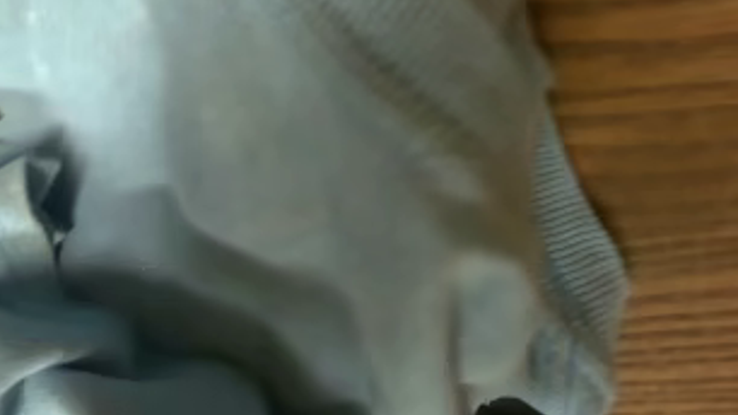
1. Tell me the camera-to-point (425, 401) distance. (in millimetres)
133 mm
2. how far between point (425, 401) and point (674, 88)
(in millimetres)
73 mm
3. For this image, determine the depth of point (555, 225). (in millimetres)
160 mm
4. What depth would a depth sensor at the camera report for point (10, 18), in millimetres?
130 mm
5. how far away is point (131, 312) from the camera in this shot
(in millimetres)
167 mm
